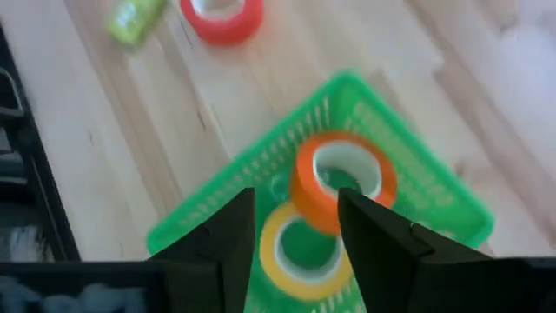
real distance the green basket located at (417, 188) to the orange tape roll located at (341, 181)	4.6 cm.
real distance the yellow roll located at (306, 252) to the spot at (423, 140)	12.1 cm.
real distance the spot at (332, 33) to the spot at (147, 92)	15.9 cm.
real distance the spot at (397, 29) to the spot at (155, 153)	21.6 cm.
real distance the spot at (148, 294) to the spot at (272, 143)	13.8 cm.
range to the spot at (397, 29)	22.0 cm.
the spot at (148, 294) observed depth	3.4 cm.
